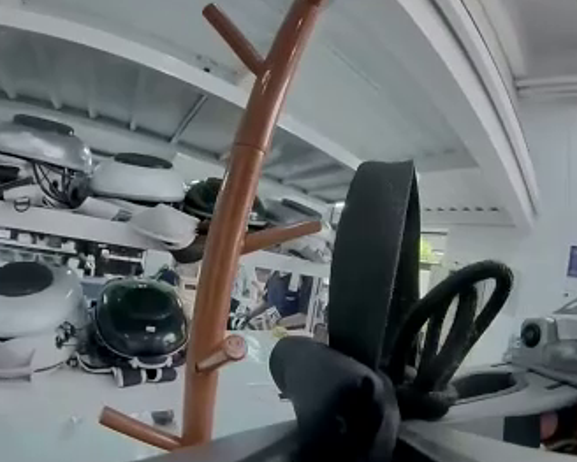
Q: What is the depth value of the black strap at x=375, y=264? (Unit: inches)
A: 4 inches.
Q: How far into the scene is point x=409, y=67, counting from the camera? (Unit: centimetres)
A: 144 centimetres.
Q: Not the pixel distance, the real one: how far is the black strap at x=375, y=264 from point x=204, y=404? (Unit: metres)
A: 0.24 metres.
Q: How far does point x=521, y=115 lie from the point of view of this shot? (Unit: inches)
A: 146 inches.
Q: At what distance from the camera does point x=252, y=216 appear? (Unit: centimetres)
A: 96 centimetres.
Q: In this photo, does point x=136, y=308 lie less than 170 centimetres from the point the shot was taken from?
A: Yes.
